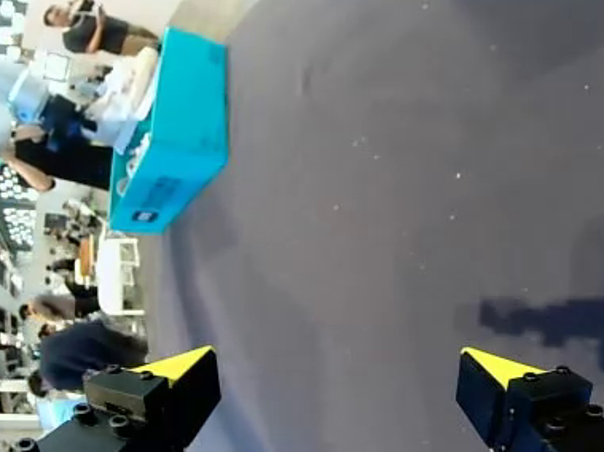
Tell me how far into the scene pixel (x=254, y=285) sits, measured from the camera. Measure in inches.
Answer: 17.8 inches.
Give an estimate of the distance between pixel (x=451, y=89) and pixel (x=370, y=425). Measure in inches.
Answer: 13.0 inches.
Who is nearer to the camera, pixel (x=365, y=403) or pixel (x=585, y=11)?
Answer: Pixel (x=585, y=11).
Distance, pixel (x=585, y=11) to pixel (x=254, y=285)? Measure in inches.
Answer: 19.3 inches.
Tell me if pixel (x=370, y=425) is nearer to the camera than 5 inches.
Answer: Nope.
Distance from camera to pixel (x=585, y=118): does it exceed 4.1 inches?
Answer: Yep.
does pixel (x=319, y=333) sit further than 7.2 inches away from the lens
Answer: Yep.
